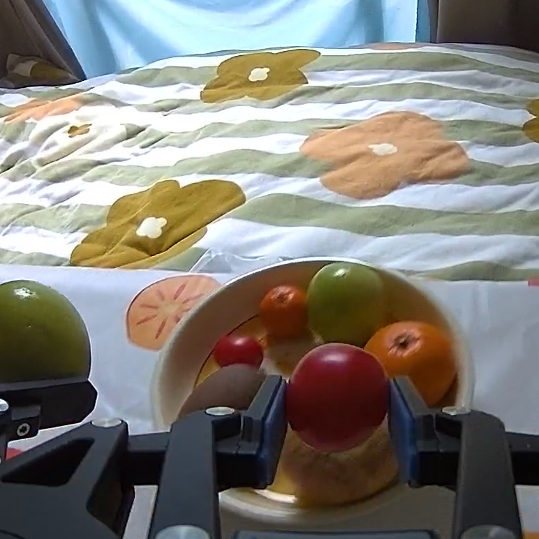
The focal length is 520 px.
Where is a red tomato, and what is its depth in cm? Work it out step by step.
Location: (336, 404)
Endpoints: (337, 343), (337, 450)
Size in the image = 450 − 343 = 107 px
Real size ≈ 2.9 cm
Depth = focal length × real size ÷ size in the image = 520 × 2.9 ÷ 107 = 14.1 cm
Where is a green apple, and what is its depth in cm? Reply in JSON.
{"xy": [26, 331], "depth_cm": 15.9}
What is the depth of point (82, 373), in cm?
17.4
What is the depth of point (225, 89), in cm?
117.2
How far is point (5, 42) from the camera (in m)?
1.49
